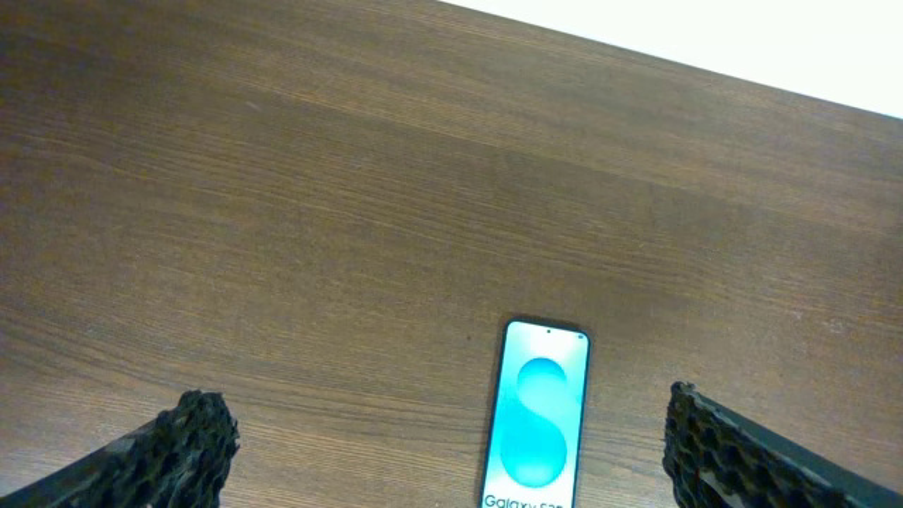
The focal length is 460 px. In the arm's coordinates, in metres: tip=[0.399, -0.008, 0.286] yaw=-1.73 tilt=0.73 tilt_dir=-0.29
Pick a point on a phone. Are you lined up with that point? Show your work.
Phone: pixel (541, 392)
Going straight down, the gripper lands at: (406, 387)
Gap right in the picture ≈ 0.111 m
Gap up in the picture ≈ -0.004 m
Picture right, in the arm's axes = (cos(yaw), sin(yaw)) = (cos(-1.73), sin(-1.73)) = (-0.159, -0.987)
Picture up, in the arm's axes = (-sin(yaw), cos(yaw)) = (0.987, -0.159)
Move = gap right · picture right + gap up · picture up = 0.111 · (-0.159, -0.987) + (-0.004) · (0.987, -0.159) = (-0.022, -0.109) m
New position = tip + move = (0.399, -0.008) + (-0.022, -0.109) = (0.377, -0.117) m
Distance to move = √((-0.022)² + (-0.109)²) = 0.111 m
Lined up (within 0.02 m)? 0.111 ≥ 0.02, so no
